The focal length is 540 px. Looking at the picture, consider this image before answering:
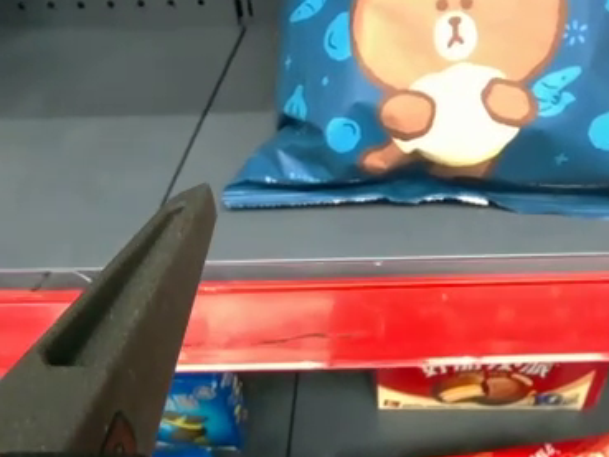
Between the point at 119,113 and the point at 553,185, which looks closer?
the point at 553,185

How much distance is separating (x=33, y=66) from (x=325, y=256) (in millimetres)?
292

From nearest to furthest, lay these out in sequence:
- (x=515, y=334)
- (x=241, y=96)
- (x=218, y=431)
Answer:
(x=515, y=334) < (x=241, y=96) < (x=218, y=431)

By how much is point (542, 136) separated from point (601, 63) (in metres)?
0.04

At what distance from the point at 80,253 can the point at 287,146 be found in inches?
3.92

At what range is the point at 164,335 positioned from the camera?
10.0 centimetres

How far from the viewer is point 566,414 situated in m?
0.55

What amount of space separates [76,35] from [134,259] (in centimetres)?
39.7

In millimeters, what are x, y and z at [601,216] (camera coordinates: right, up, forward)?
(129, 5, 221)

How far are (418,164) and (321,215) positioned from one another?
0.05 meters

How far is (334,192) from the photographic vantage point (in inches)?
9.45

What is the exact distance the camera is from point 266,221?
9.67 inches

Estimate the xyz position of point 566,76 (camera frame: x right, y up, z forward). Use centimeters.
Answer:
(10.0, 5.8, 19.6)

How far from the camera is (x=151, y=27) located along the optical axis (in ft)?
1.46

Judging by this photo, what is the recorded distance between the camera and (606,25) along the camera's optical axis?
194 millimetres

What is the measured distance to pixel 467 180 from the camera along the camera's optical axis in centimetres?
22.7

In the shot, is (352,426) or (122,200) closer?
(122,200)

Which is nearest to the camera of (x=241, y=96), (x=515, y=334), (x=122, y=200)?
(x=515, y=334)

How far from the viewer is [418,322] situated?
8.61 inches

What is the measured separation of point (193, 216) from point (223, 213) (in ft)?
0.46

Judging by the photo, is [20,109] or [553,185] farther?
[20,109]

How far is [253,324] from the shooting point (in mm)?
230

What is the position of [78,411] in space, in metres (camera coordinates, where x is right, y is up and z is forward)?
(-0.028, -0.023, 0.073)
